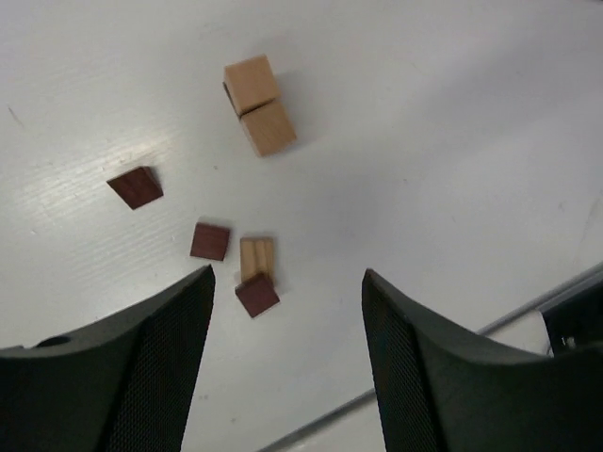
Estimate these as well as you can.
Working rightmost-first in the camera view, which should be grasped before the other, the brown cube near (137, 187) or the dark block near (256, 294)? Answer: The dark block
Should I advise someone starting from the brown cube near (137, 187) to search to the left in the image for the dark block near (256, 294)? Answer: No
